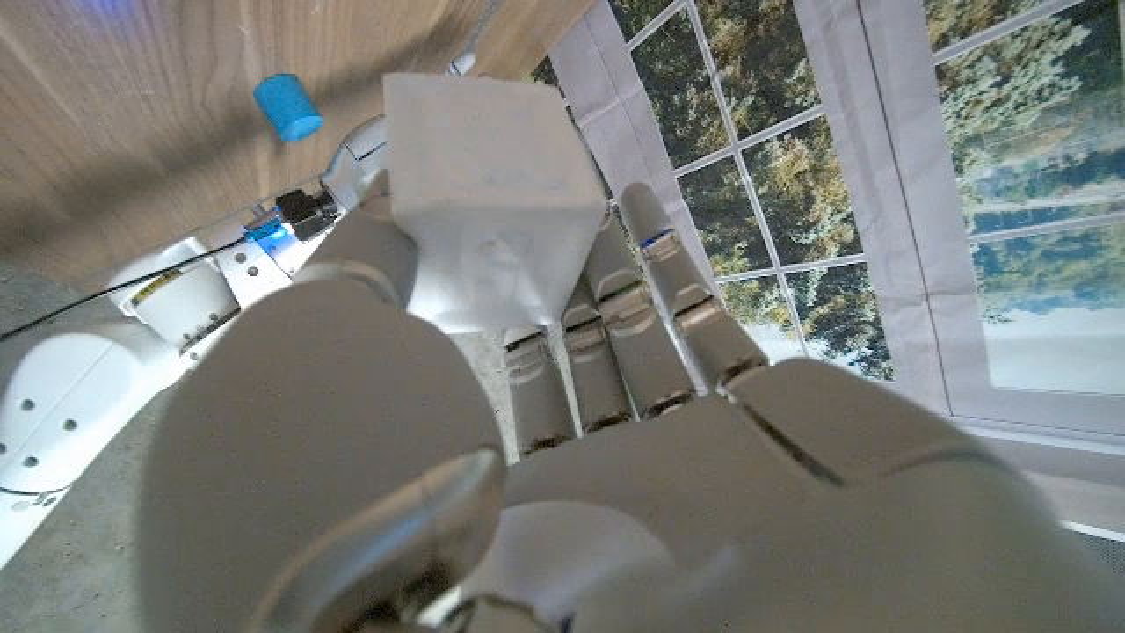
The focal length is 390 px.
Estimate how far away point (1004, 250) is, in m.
0.449
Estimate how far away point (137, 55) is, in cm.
23.4
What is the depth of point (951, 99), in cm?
41.4
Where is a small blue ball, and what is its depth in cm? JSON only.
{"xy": [287, 106], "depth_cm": 33.6}
